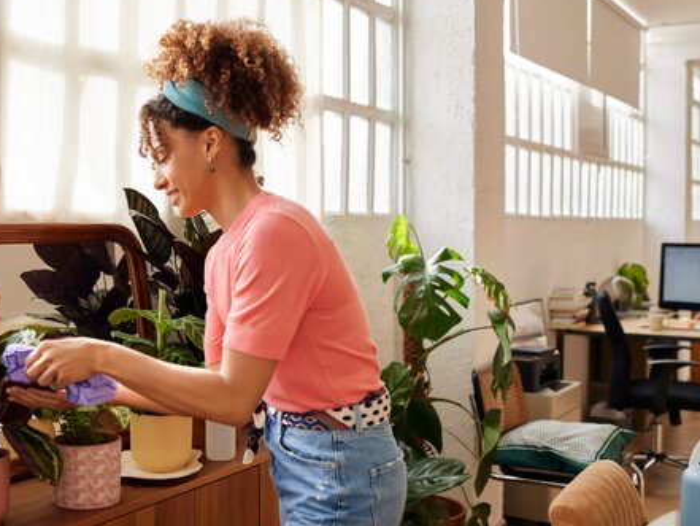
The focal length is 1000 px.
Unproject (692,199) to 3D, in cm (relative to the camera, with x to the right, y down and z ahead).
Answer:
(328, -61, 985)

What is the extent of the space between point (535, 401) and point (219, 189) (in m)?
3.33

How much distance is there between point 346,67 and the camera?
3.73 meters

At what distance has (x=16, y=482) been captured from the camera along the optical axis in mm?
2111

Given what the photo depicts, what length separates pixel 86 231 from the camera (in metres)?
2.33

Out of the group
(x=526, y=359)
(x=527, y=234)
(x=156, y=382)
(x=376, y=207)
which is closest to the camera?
(x=156, y=382)

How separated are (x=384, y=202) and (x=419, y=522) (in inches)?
56.8

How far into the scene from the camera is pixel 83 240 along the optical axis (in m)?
2.33

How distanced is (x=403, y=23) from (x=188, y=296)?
6.84 feet

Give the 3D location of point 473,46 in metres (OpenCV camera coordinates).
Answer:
(0.49, -0.86, 4.05)

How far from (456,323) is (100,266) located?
54.6 inches

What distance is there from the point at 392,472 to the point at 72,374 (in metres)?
0.58

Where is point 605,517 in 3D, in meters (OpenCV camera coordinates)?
(0.50, 0.50, 2.00)

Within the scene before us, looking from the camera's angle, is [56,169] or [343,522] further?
[56,169]

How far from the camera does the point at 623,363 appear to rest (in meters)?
5.30

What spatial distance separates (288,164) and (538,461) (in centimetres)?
177

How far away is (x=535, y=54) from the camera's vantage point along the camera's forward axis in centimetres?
552

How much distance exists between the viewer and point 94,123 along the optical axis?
8.07ft

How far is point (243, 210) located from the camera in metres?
1.75

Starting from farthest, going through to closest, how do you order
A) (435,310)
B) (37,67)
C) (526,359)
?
(526,359) > (435,310) > (37,67)

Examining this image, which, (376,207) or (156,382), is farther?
(376,207)

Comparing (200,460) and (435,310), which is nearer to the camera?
(200,460)

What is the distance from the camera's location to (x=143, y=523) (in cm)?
198
